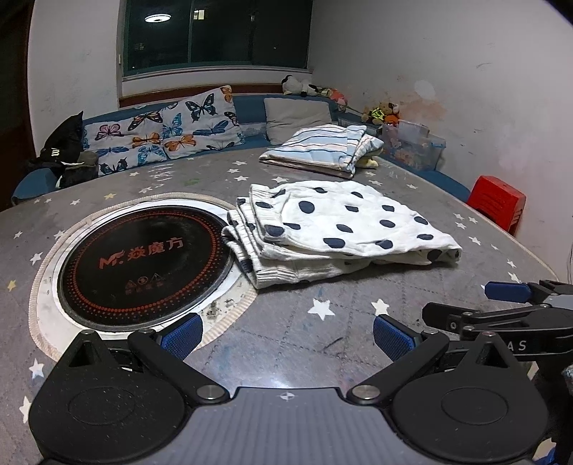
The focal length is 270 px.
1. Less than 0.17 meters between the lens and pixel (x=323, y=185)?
nope
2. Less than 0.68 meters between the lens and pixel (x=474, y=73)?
nope
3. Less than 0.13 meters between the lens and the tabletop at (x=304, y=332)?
nope
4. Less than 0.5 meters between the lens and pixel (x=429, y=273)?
yep
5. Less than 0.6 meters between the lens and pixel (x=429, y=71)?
nope
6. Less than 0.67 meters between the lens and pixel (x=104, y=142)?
nope
